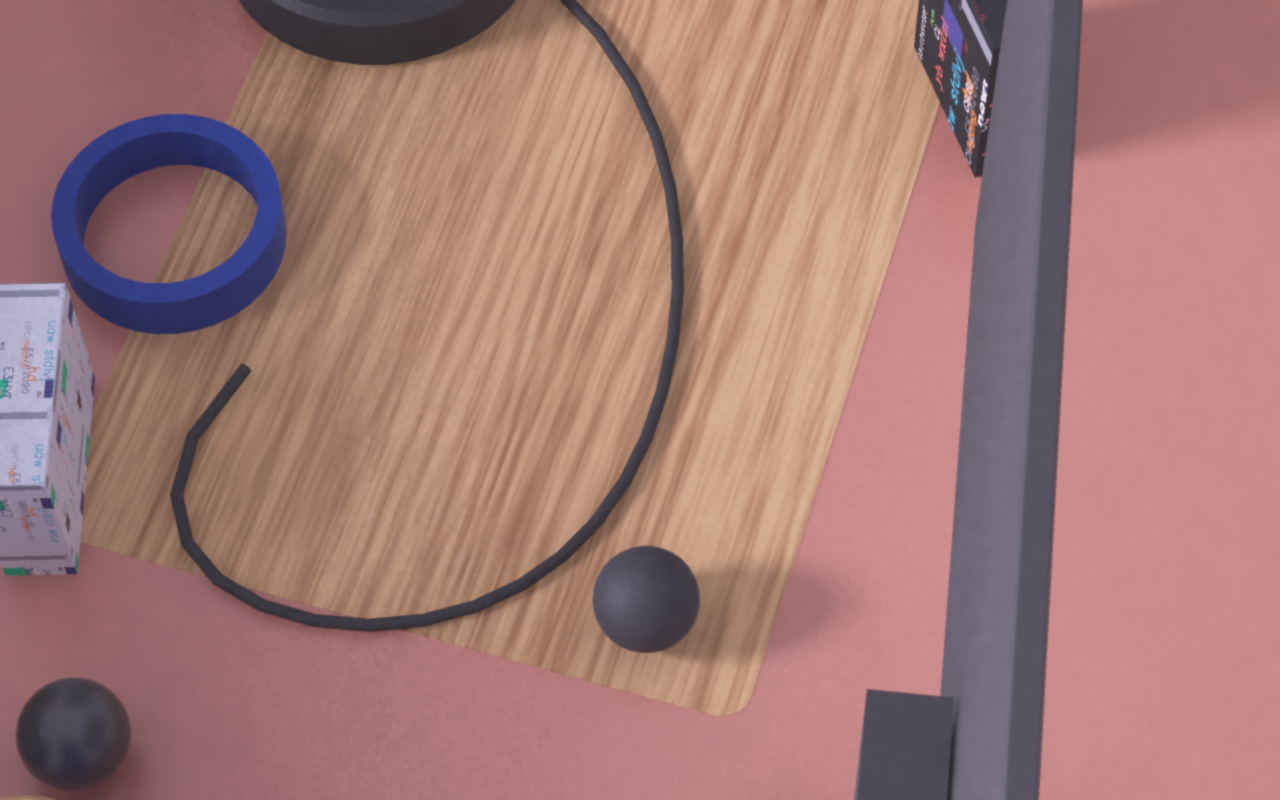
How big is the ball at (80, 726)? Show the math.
Actual size ≈ 4.2 cm
Edges: (32, 775), (114, 693)
Size in pixels = √((114 - 32)² + (775 - 693)²) = 116 px
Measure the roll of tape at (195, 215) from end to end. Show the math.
Actual size ≈ 9.4 cm
Edges: (60, 256), (279, 191)
Size in pixels = √((279 - 60)² + (256 - 191)²) = 228 px
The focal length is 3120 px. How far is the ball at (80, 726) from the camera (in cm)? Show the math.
Distance from the camera = focal length × actual size / size in pixels = 3120 × 4.2 / 116 = 113.0 cm
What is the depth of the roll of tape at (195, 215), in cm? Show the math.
Distance from the camera = focal length × actual size / size in pixels = 3120 × 9.4 / 228 = 128.6 cm
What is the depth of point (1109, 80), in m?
1.350
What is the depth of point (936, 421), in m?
1.262
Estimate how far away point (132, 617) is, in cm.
122.1
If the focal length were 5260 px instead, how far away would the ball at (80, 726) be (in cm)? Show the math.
Distance from the camera = focal length × actual size / size in pixels = 5260 × 4.2 / 116 = 190.4 cm
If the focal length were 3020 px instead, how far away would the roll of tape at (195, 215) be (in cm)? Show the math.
Distance from the camera = focal length × actual size / size in pixels = 3020 × 9.4 / 228 = 124.5 cm
